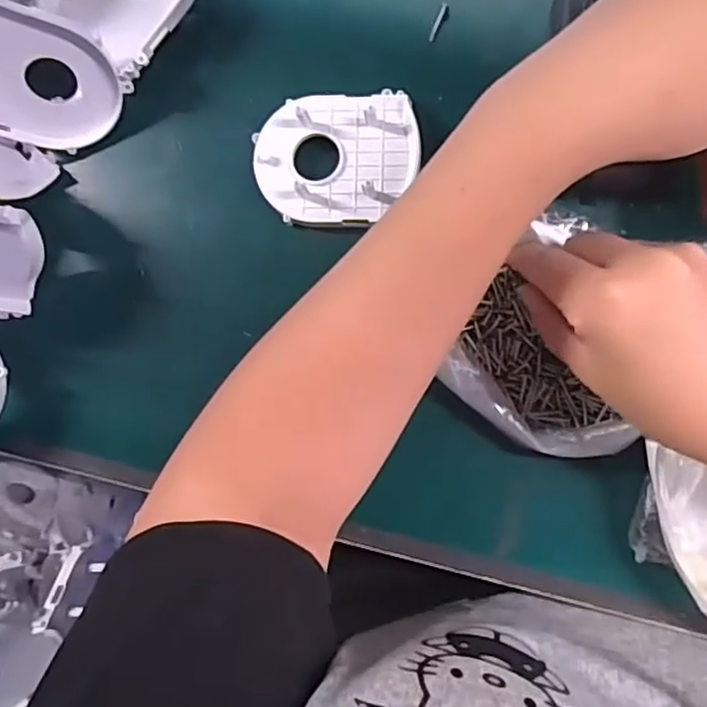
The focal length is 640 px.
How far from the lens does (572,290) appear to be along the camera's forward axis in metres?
0.24

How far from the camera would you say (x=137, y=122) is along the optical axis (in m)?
0.33

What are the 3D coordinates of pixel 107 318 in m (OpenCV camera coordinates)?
(-0.131, -0.019, 0.344)

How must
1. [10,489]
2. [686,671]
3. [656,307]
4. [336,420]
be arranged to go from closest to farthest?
[656,307], [336,420], [686,671], [10,489]

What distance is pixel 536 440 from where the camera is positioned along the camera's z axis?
11.51 inches

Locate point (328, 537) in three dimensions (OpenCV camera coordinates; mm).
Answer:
(-11, 78, 274)

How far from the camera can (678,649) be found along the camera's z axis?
297 millimetres

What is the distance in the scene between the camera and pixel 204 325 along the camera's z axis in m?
0.34

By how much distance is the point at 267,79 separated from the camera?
0.33m

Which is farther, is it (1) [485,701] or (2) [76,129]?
(2) [76,129]

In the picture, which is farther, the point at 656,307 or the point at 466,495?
the point at 466,495

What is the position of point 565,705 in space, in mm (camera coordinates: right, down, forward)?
(78, 129, 235)

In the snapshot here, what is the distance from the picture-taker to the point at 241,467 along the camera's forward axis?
0.843 ft

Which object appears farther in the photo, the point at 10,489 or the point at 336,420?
the point at 10,489

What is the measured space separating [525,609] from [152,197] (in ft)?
0.97

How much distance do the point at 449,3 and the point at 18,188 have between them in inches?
9.28

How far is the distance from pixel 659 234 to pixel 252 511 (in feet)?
0.74

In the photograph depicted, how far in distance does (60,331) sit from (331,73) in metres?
0.20

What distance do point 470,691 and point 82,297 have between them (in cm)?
26.5

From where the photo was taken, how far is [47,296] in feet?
1.12

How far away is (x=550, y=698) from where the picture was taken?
23.5 centimetres

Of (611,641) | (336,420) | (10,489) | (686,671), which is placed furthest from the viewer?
(10,489)

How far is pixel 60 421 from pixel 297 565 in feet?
0.53
